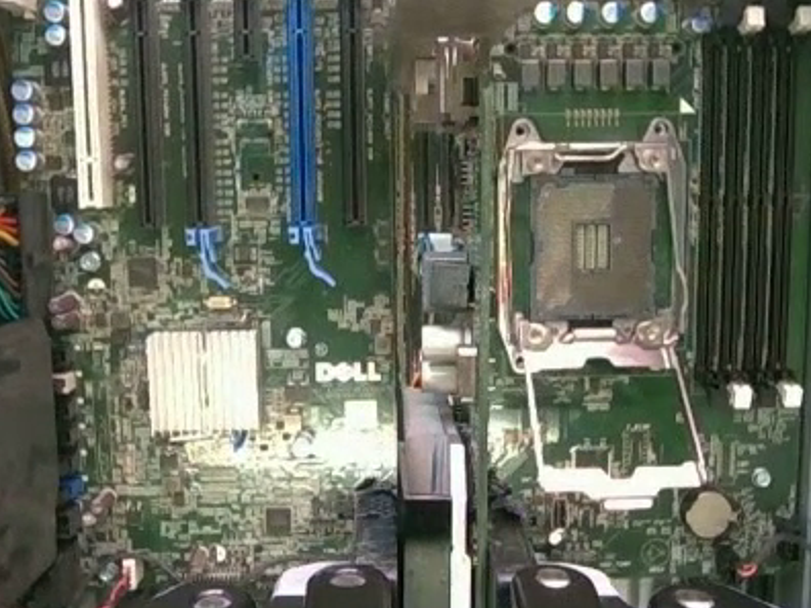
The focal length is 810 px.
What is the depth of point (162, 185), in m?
0.322
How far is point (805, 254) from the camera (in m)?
0.329
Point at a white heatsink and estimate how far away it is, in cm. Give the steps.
Pixel: (203, 371)
Edges: (149, 385), (260, 381)
Size in pixels = √((260 − 149)² + (385 − 381)²) = 111 px
True size ≈ 4.5 cm
Depth = focal length × true size / size in pixels = 810 × 4.5 / 111 = 32.8 cm
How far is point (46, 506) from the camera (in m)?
0.301
